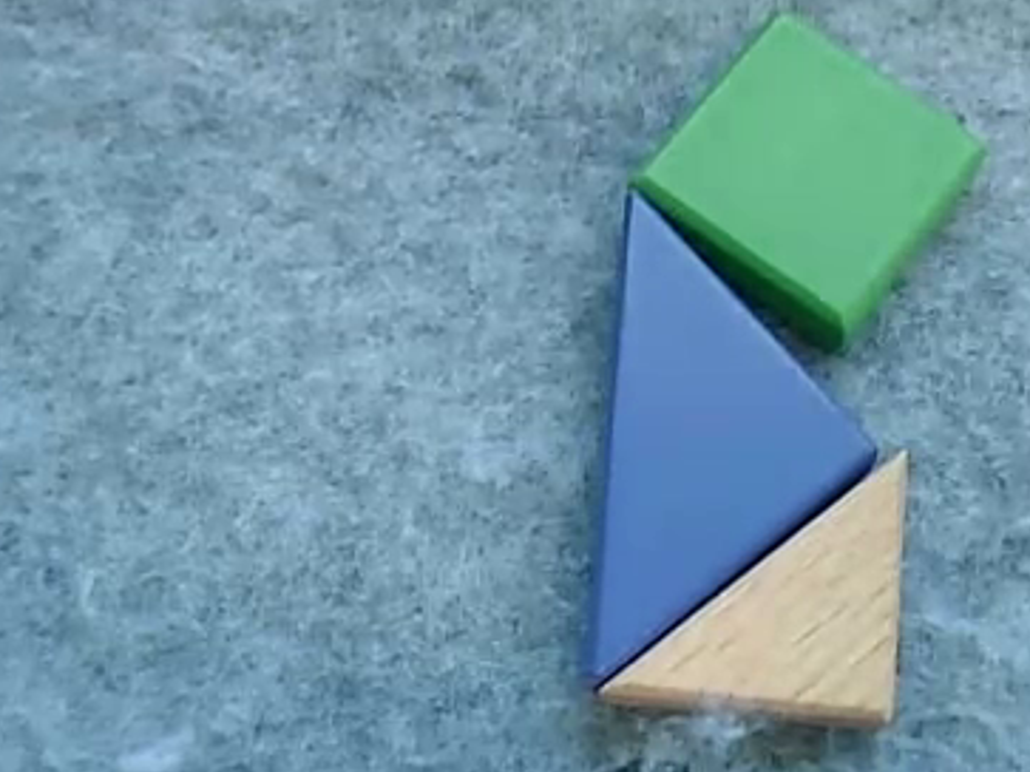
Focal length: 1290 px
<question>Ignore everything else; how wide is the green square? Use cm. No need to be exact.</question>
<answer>3 centimeters</answer>
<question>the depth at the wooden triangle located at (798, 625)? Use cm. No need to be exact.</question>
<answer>15 centimeters</answer>
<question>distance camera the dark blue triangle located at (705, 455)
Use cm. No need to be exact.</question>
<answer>15 centimeters</answer>
